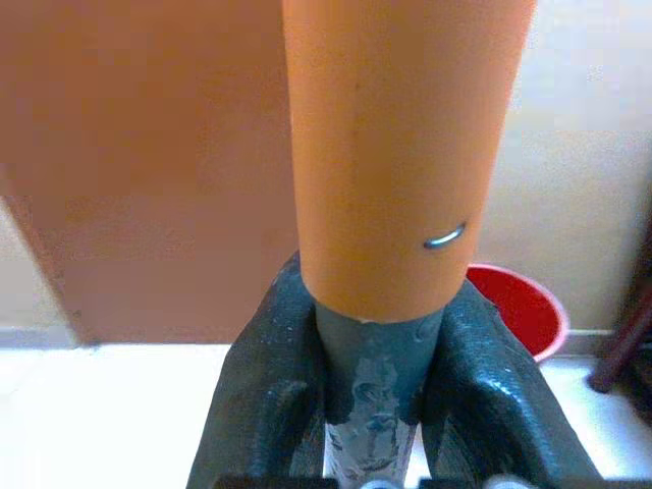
Input: For this image, is the camera closer to the orange grip @ column 396, row 153 or not, when compared with the point at column 62, row 166? Reply YES or NO.
Output: YES
Input: Which of the point at column 309, row 318 or the point at column 572, row 85 is the shorter distance from the camera?
Output: the point at column 309, row 318
Input: Report the depth value at the point at column 19, row 229.
Output: 88.3 centimetres
